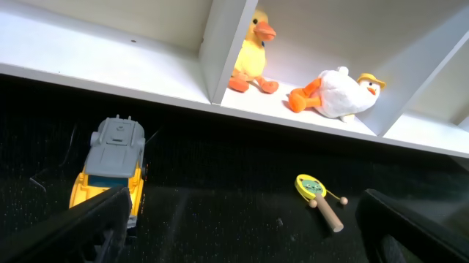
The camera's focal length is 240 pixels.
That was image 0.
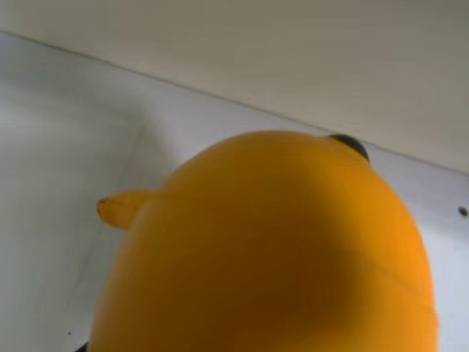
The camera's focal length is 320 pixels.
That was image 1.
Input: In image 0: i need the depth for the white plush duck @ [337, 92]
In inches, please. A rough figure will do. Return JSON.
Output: {"value_in": 15}
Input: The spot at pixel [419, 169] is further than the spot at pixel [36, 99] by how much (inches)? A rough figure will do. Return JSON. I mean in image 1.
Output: {"value_in": 2}
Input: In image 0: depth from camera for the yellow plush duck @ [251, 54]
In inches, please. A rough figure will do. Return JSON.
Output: {"value_in": 15}
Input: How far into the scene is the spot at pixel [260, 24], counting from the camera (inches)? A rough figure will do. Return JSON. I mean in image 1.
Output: {"value_in": 7}
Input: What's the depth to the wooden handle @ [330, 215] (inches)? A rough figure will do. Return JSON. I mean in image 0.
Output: {"value_in": 13}
